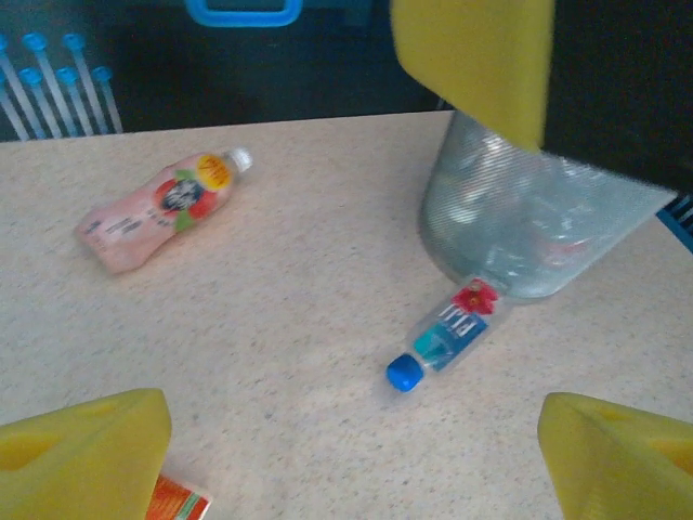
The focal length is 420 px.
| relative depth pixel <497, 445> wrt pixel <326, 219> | -0.135 meters |
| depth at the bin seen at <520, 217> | 0.400 meters |
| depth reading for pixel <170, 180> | 0.453 meters |
